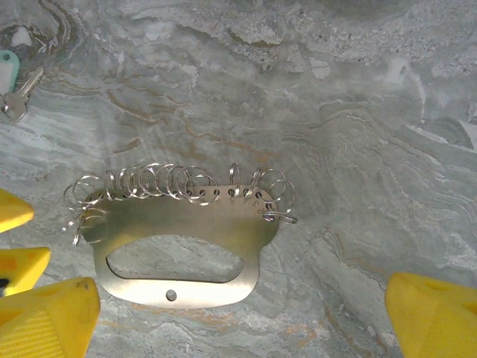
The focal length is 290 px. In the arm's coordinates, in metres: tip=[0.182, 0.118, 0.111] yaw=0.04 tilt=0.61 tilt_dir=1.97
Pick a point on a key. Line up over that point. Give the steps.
Key: at (13, 107)
Spot straight below the gripper: (279, 252)
Offset right in the image ≈ -0.219 m
Offset up in the image ≈ 0.120 m
Image right, in the arm's axes = (cos(yaw), sin(yaw)) = (cos(0.04), sin(0.04)) = (0.999, 0.040)
Image up, in the arm's axes = (-sin(yaw), cos(yaw)) = (-0.040, 0.999)
Move = offset right × image right + offset up × image up = -0.219 × (0.999, 0.040) + 0.120 × (-0.040, 0.999) = (-0.224, 0.111) m
Target = tip + move = (0.182, 0.118) + (-0.224, 0.111) = (-0.042, 0.229) m
Distance to move = √((-0.224)² + 0.111²) = 0.250 m
Lined up before moving (within 0.02 m)? 0.250 ≥ 0.02, so no
